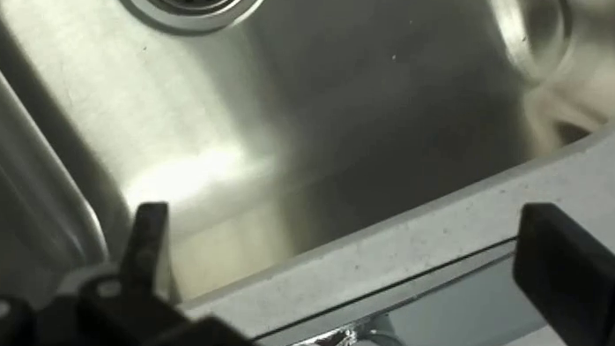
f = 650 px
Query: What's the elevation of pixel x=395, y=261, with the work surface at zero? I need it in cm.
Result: Around 0.0 cm.
